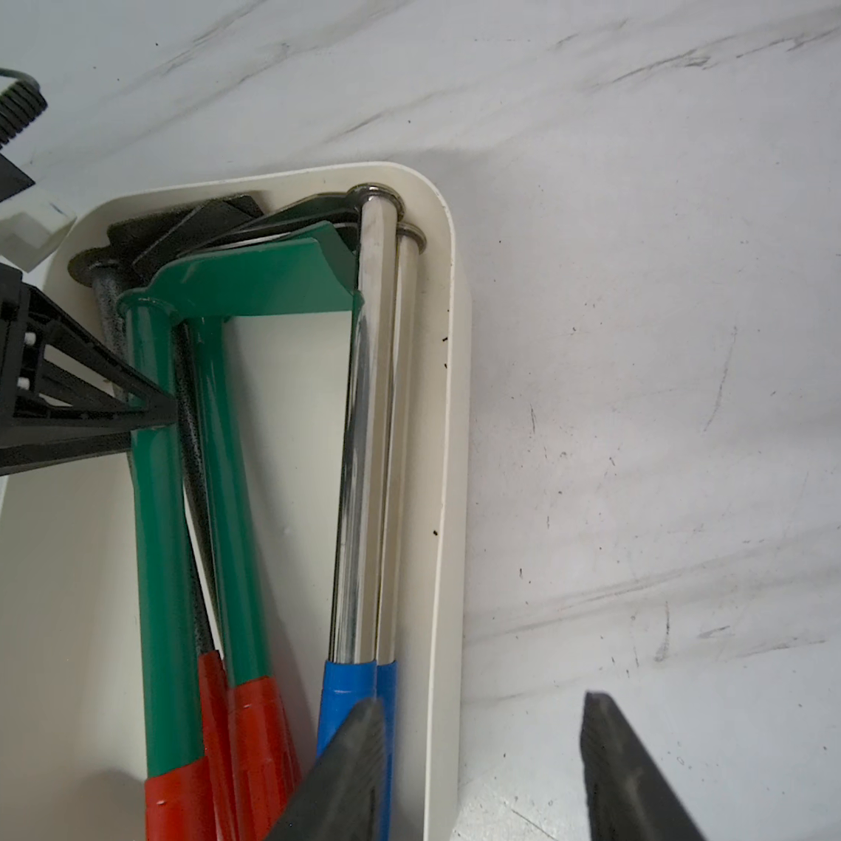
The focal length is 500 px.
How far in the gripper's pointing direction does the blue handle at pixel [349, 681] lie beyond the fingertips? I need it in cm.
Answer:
The forward distance from the fingertips along the gripper's axis to the blue handle at pixel [349, 681] is 10.2 centimetres.
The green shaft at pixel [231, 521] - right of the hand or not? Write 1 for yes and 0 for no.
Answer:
0
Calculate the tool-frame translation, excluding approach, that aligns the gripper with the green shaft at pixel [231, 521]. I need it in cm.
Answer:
The alignment correction needed for the green shaft at pixel [231, 521] in the gripper frame is 14.7 centimetres to the left and 8.0 centimetres down.
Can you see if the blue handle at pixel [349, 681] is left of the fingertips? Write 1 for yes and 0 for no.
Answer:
1
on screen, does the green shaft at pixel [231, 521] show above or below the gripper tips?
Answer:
The green shaft at pixel [231, 521] appears above the gripper tips in the photo.
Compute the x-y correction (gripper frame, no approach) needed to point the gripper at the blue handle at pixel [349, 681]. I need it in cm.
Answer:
The sideways and vertical offset from the gripper's axis to the blue handle at pixel [349, 681] is 6.4 centimetres to the left and 11.3 centimetres down.
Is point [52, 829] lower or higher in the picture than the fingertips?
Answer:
Point [52, 829] is lower in the picture.
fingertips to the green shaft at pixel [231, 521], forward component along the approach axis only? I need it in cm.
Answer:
Projected onto the approach axis, the distance from the fingertips to the green shaft at pixel [231, 521] comes to 17.6 centimetres.
